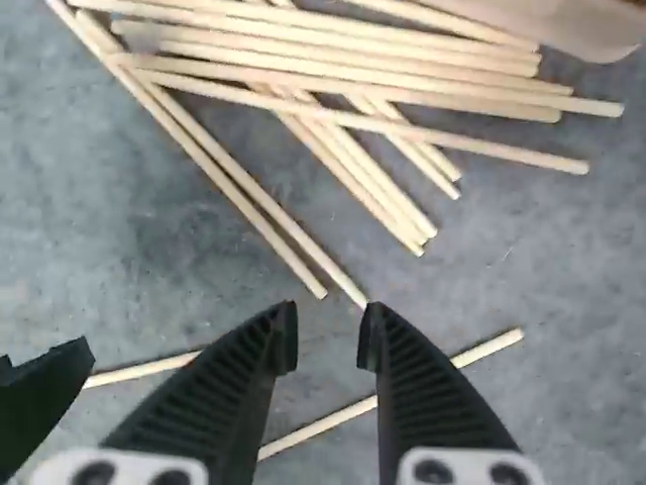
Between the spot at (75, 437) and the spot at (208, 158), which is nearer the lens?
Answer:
the spot at (208, 158)
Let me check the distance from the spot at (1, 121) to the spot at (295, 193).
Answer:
14.8 cm
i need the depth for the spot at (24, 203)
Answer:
23.0 cm
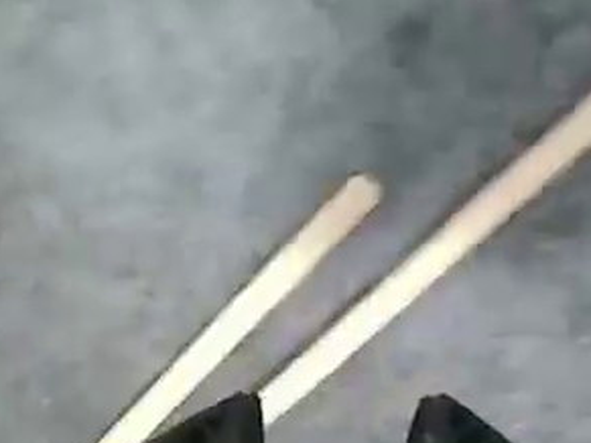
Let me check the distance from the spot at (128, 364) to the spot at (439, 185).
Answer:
6.4 cm
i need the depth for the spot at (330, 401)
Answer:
16.1 cm
